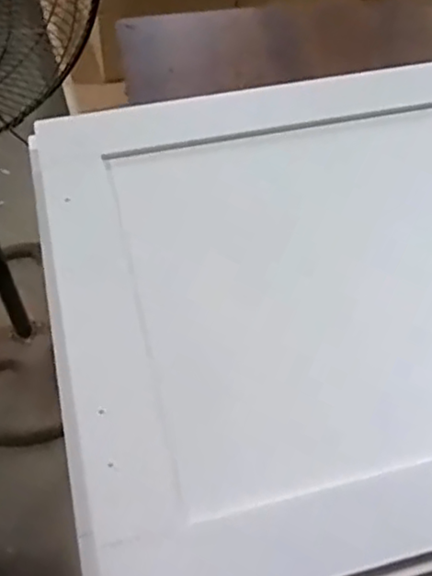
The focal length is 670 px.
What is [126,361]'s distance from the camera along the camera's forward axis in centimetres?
42.3

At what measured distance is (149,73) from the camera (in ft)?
2.399

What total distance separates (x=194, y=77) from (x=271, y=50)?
0.093 meters

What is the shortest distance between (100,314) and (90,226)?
0.072 m

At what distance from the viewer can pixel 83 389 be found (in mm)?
416

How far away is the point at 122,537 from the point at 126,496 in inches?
0.83

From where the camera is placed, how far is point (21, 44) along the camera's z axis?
750 mm

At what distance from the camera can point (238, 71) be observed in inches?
28.72

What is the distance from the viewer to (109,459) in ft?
1.298

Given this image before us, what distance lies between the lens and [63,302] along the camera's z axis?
440mm

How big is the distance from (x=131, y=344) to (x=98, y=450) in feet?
0.222

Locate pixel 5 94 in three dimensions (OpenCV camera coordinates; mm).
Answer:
(-258, -239, 793)

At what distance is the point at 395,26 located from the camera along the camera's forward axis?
785mm

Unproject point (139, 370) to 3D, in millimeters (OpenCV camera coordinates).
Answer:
(-48, 51, 422)

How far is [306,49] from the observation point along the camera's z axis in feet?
2.439

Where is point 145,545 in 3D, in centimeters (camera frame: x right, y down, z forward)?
(-3.9, 13.9, 37.9)
